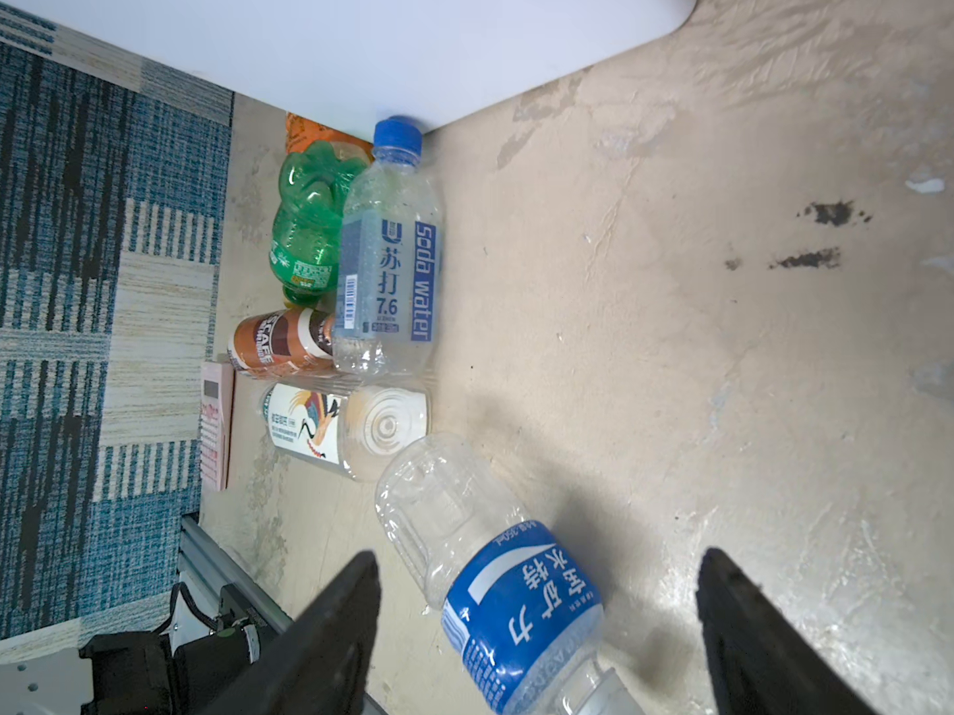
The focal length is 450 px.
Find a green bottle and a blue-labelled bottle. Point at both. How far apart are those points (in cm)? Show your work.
Green bottle: at (318, 173), depth ≈ 31.1 cm
Blue-labelled bottle: at (489, 563), depth ≈ 19.6 cm
Gap in the image plane ≈ 23.8 cm
Depth gap = 31.1 - 19.6 = 11.5 cm
Straight-line distance = √(gap in the image plane² + depth gap²) = √(23.8² + 11.5²) = 26.4 cm
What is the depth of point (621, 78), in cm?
23.6
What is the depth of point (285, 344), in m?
0.361
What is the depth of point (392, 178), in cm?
29.1
